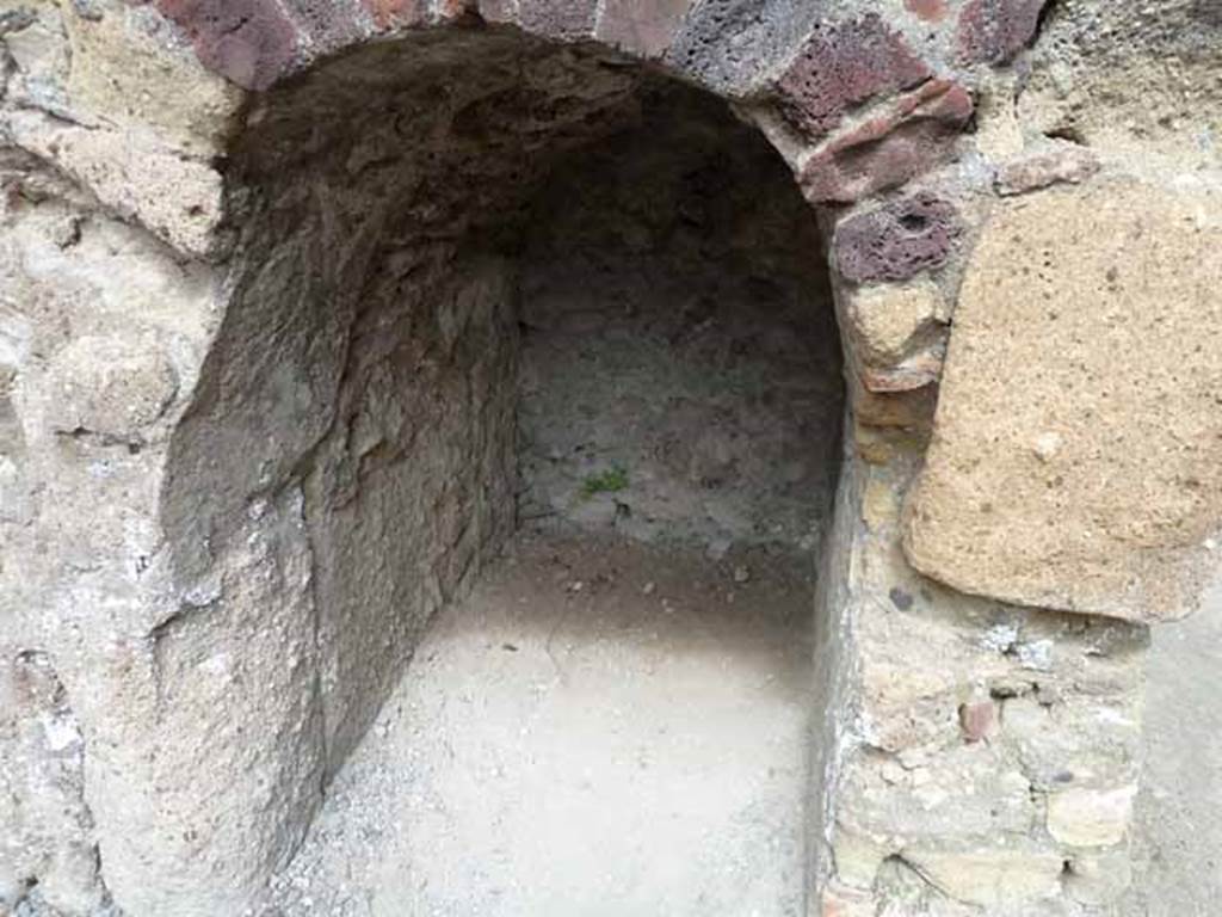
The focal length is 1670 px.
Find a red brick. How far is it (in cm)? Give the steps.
Location: (888, 146)
Opposite edges: (803, 194), (970, 98)
Apparent size = sqrt((970 - 803)^2 + (194 - 98)^2) = 193 px
Physical size: about 16.0 cm
Distance from the camera = focal length * physical size / apparent size = 1670 * 16.0 / 193 = 138.4 cm
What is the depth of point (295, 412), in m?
1.782
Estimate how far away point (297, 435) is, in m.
1.798
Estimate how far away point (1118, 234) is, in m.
1.379
